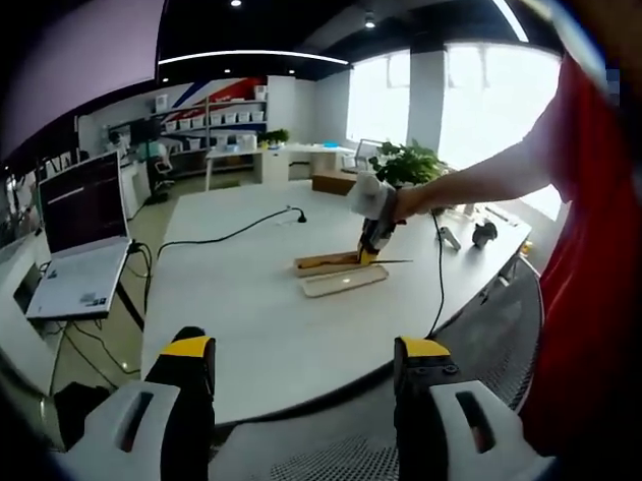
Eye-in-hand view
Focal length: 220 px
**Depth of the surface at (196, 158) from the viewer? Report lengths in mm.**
I'd say 4658 mm.

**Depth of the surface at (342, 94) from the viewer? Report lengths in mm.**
I'd say 4235 mm.

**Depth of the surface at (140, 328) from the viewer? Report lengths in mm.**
I'd say 586 mm.

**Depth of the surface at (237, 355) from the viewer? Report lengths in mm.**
I'd say 332 mm.

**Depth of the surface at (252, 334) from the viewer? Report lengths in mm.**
I'd say 380 mm.

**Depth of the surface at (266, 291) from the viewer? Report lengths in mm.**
I'd say 490 mm.

